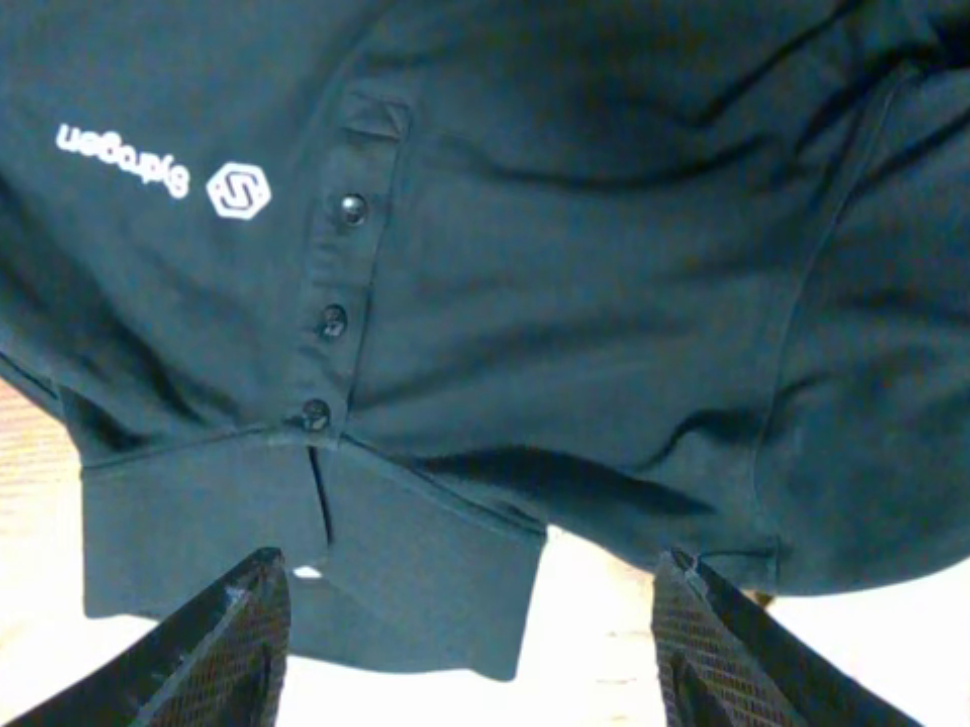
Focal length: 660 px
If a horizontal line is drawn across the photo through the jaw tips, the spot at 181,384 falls above it.
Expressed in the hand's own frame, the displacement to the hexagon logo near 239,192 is 4 inches to the left, 1 inch up and 8 inches forward.
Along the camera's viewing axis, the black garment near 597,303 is 11 inches out.
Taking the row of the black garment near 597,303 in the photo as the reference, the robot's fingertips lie below it.
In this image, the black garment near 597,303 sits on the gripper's right.
